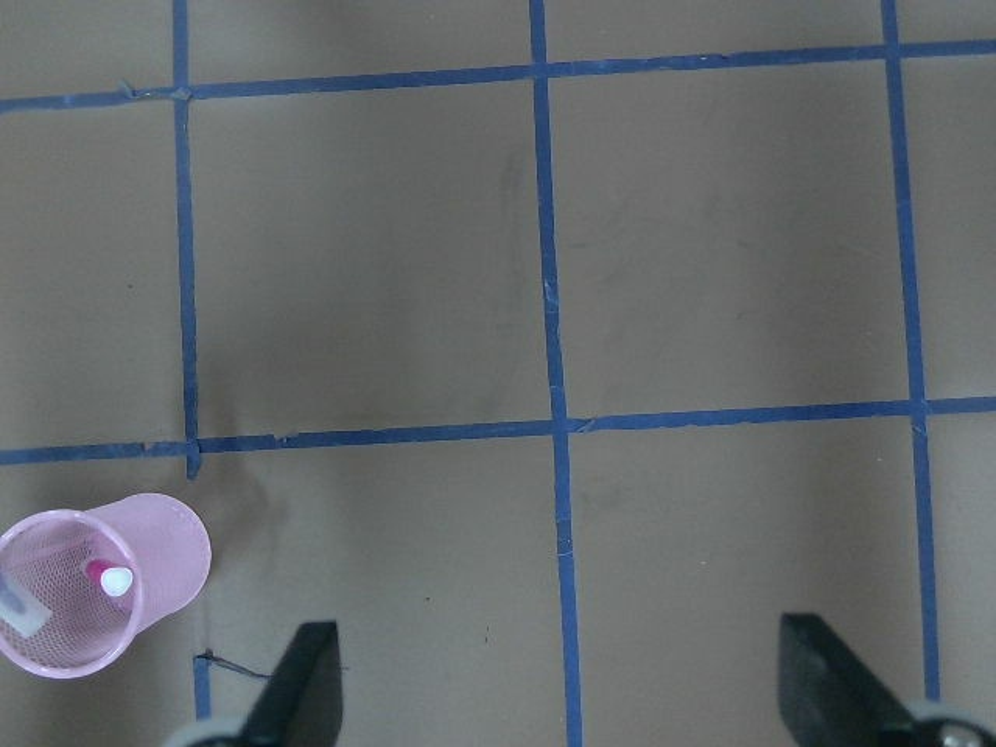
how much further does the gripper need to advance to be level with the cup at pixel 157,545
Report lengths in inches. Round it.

10

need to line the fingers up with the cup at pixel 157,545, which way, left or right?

left

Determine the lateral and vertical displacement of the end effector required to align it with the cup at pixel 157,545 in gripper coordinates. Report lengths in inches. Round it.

left 8, down 3

